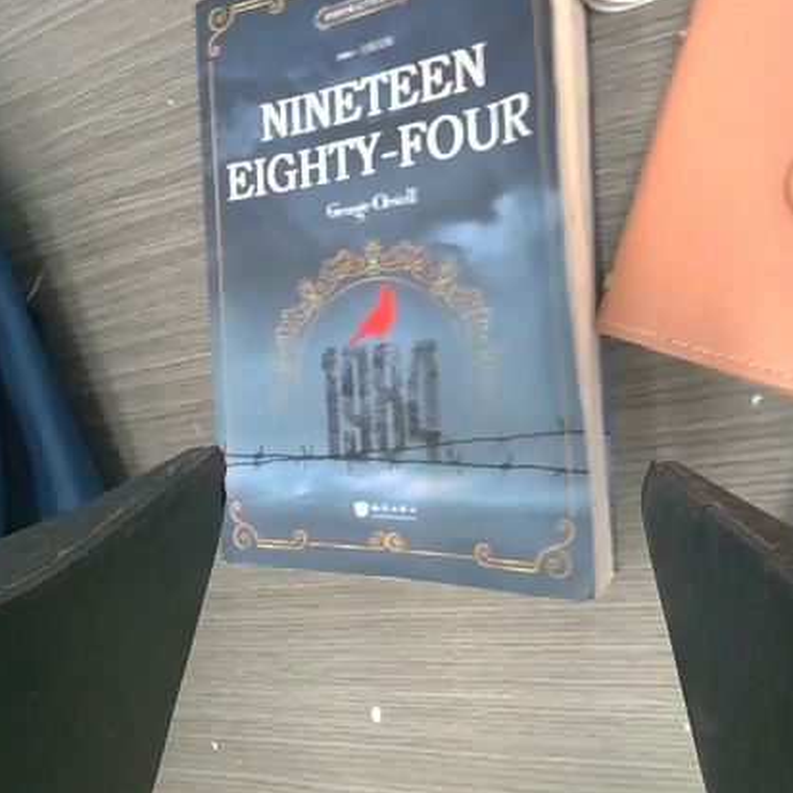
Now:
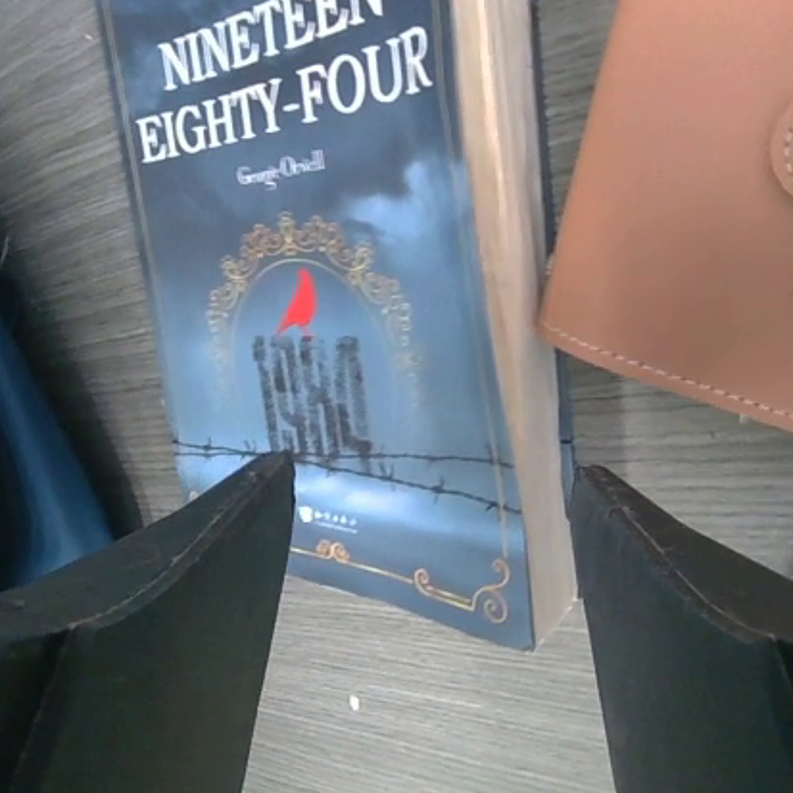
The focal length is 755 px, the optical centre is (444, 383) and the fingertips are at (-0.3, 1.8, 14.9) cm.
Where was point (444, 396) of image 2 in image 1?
[519, 383]
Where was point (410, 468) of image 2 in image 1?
[479, 451]
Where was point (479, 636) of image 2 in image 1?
[539, 595]
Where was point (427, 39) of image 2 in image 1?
[528, 100]
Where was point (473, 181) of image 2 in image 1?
[561, 206]
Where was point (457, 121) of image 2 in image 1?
[556, 158]
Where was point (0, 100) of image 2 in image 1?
[60, 153]
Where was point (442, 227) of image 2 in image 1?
[529, 244]
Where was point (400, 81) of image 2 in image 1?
[497, 134]
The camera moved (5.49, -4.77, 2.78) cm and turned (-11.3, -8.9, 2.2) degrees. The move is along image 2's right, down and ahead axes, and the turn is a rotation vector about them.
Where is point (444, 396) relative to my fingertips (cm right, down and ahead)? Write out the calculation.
Match in image 1: (519, 383)
Lens distortion: small
Corrected for the turn = (519, 383) rotated by (11.3, 8.9, -2.2) degrees = (640, 224)
Disparity in x = 640 - 444 = 196 px
Pixels from centre = 640 - 444 = 196 px
Depth = (focal length × move right - pixels from centre × move ahead) / disparity = (755 × 5.49 - 196 × 2.78) / 196 = (4144.95 - 544.88) / 196 = 3600.07 / 196 = 18.4 cm
Right of the camera = (x - centre x) × depth / focal length = (444 - 444) × 18.4 / 755 = 0.0 cm
Down from the camera = (y - centre y) × depth / focal length = (396 - 383) × 18.4 / 755 = 0.3 cm
Offset = (right, down, depth) - fingertips = (0.0, 0.3, 18.4) - (-0.3, 1.8, 14.9) = (0.3, -1.5, 3.5) cm
Would closing now pinch that exact spot? no
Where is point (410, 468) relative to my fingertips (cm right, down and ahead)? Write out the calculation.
Match in image 1: (479, 451)
Lens distortion: small
Corrected for the turn = (479, 451) rotated by (11.3, 8.9, -2.2) degrees = (599, 297)
Disparity in x = 599 - 410 = 189 px
Pixels from centre = 599 - 444 = 155 px
Depth = (focal length × move right - pixels from centre × move ahead) / disparity = (755 × 5.49 - 155 × 2.78) / 189 = (4144.95 - 430.9) / 189 = 3714.05 / 189 = 19.7 cm
Right of the camera = (x - centre x) × depth / focal length = (410 - 444) × 19.7 / 755 = -0.9 cm
Down from the camera = (y - centre y) × depth / focal length = (468 - 383) × 19.7 / 755 = 2.2 cm
Offset = (right, down, depth) - fingertips = (-0.9, 2.2, 19.7) - (-0.3, 1.8, 14.9) = (-0.6, 0.4, 4.8) cm
Would closing now pinch that exact spot? no
